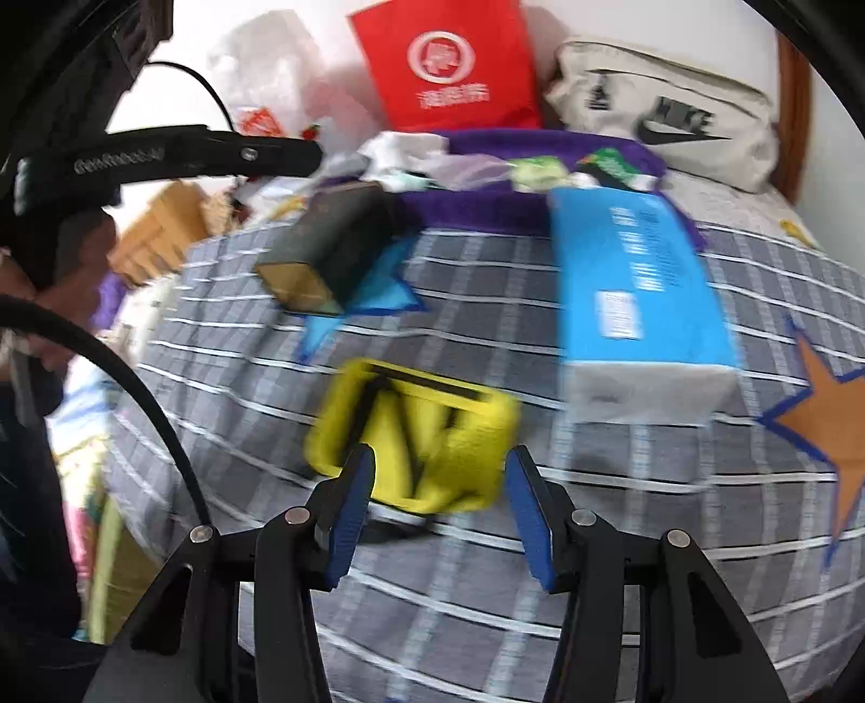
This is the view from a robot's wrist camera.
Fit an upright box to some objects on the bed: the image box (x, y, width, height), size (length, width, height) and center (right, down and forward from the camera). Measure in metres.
1. blue and white box: [549, 187, 189, 238]; [0.148, 0.087, 0.061]; [0.112, -0.035, 0.170] m

